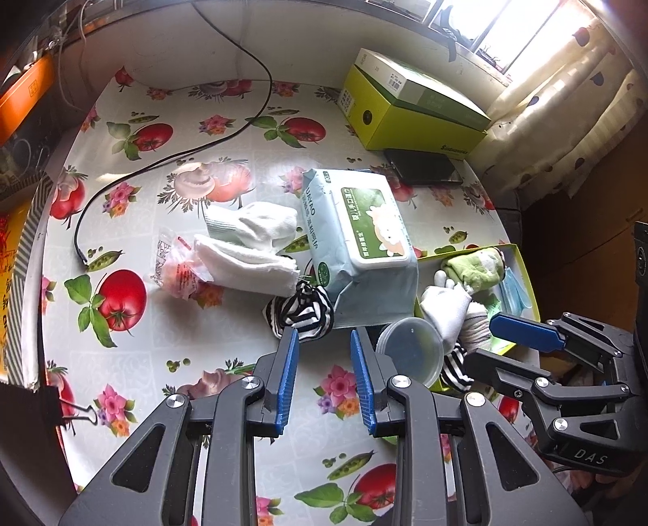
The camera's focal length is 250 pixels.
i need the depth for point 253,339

9.0 in

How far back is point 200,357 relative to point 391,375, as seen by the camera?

4.8 in

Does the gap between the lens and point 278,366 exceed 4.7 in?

No

